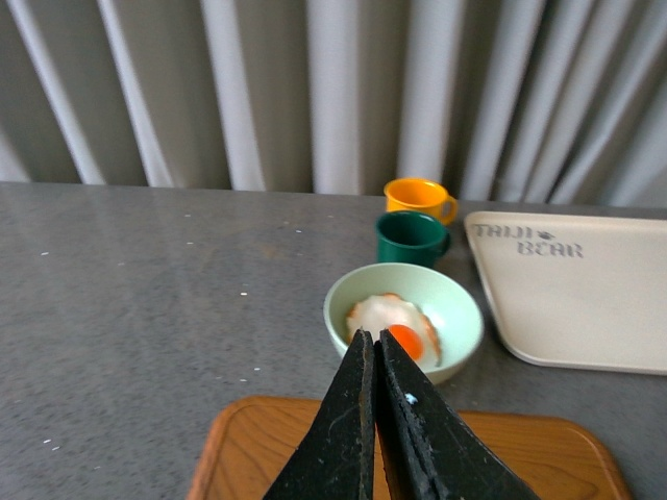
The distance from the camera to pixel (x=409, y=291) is 0.409m.
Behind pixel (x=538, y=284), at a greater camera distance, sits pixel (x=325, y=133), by 0.117m.
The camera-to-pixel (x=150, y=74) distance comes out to 0.538m.
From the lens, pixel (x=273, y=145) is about 0.616m away.
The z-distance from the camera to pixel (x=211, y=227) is 0.565m.
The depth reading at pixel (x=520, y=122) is 0.570m.
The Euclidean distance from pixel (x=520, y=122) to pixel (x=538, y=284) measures 0.241m.
